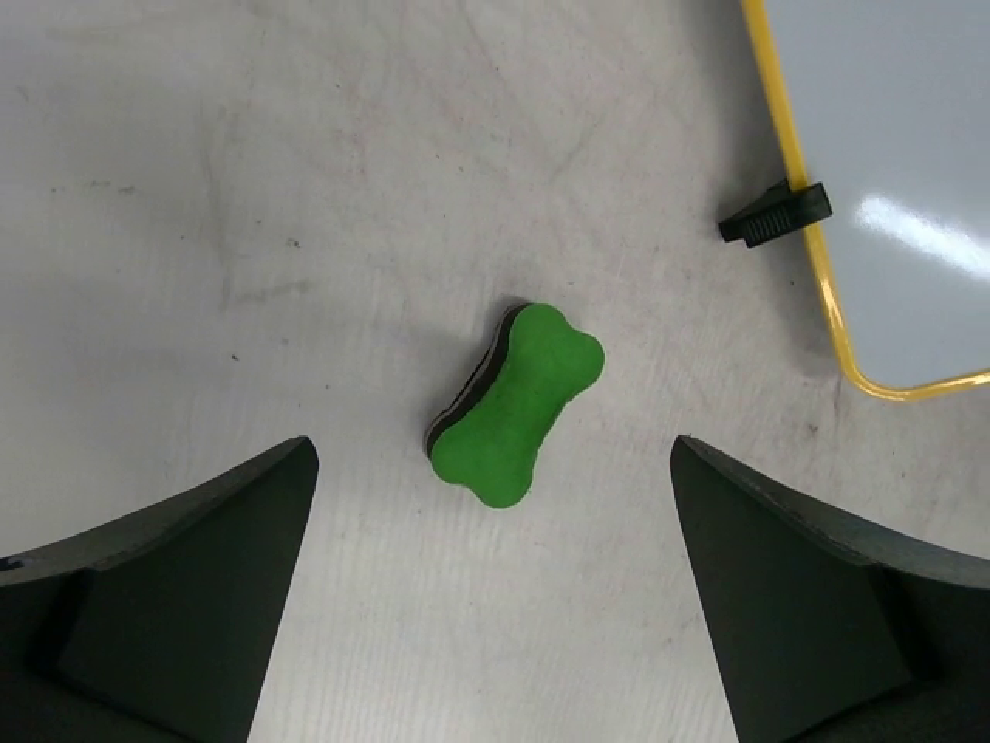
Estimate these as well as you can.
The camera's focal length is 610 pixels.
The object referred to as the eraser is roughly 3 inches long.
The estimated depth of the eraser from the camera is 8 inches.
